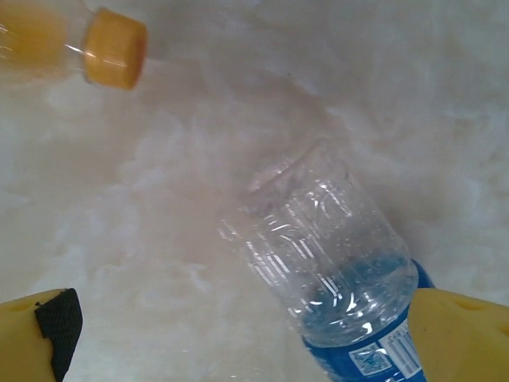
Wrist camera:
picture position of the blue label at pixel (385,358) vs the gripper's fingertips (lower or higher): Lower
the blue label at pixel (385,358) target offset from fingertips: 53 millimetres to the right, 46 millimetres down, 17 millimetres forward
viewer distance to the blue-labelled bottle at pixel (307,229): 189 millimetres
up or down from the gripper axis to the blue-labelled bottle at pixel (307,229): Down
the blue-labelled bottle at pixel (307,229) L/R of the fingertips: Right
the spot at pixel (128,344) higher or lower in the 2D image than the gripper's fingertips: Lower
